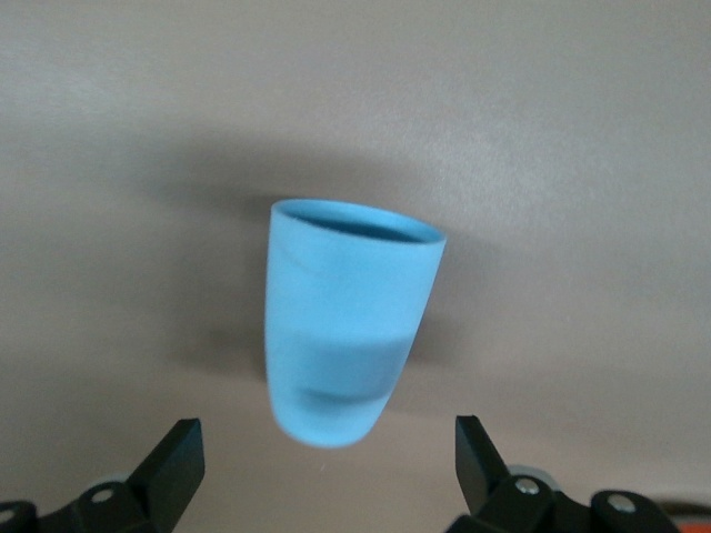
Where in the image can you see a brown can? No brown can in view, so I can't say.
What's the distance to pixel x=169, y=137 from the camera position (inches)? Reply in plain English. Around 8.7 inches.
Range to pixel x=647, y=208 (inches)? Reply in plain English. I'd estimate 8.6 inches.
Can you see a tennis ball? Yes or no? No.
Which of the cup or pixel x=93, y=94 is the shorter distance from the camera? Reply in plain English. The cup is closer to the camera.
